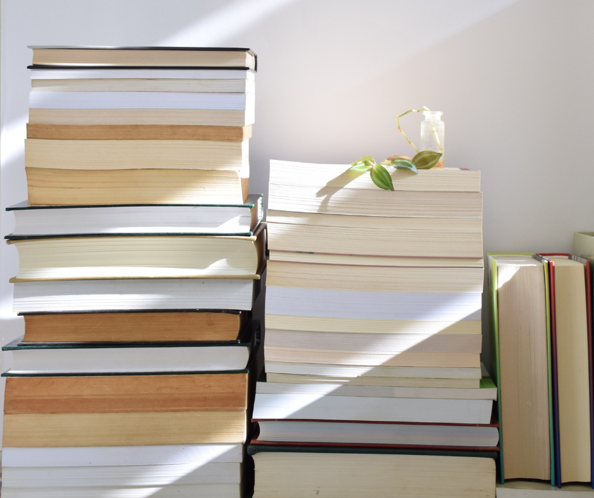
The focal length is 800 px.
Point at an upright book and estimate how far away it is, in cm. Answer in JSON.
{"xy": [521, 364], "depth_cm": 74.0}
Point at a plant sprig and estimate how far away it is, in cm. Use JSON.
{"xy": [395, 163], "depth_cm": 70.1}
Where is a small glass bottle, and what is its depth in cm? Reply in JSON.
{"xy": [431, 131], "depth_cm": 76.4}
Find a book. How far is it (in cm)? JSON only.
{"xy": [139, 257], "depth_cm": 70.5}
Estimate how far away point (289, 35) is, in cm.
81.7
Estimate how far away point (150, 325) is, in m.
0.71
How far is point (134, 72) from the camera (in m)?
0.69
